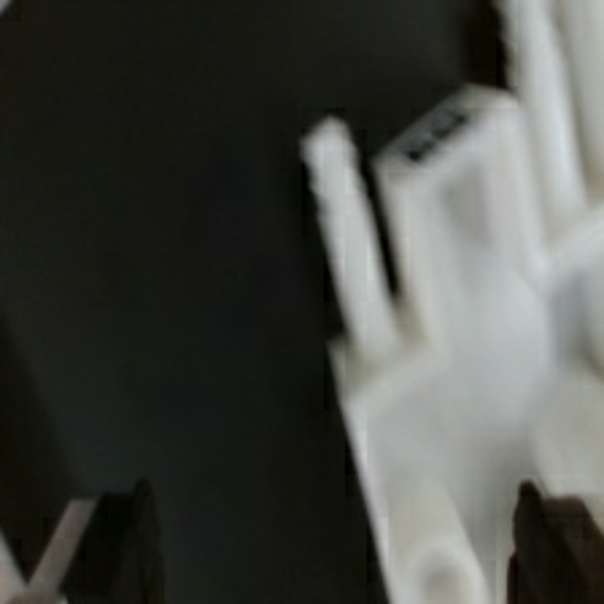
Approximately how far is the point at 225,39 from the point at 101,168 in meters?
0.051

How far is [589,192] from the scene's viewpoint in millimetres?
146

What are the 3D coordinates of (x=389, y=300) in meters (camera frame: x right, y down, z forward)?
(0.032, 0.001, 0.165)

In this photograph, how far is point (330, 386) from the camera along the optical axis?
17.1 cm

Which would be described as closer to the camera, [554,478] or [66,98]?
[66,98]

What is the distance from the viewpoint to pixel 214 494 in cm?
17.5

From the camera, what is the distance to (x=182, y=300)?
0.526ft

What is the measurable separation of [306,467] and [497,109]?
104mm

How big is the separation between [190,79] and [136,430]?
0.079 m

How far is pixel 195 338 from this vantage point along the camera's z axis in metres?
0.163

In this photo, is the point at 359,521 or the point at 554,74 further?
the point at 359,521

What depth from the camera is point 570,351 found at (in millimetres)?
175

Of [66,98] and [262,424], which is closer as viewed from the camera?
[66,98]

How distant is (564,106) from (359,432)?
0.306 feet

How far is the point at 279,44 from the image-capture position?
0.485 ft

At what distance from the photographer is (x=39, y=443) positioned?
16.5cm

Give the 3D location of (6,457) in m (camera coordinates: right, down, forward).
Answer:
(-0.116, 0.035, 0.165)

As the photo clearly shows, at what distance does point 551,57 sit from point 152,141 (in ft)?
0.445

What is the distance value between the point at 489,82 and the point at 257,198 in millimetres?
88

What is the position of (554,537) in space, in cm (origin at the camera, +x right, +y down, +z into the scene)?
(4.2, 2.3, 7.2)

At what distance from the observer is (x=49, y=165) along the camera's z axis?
5.85 inches
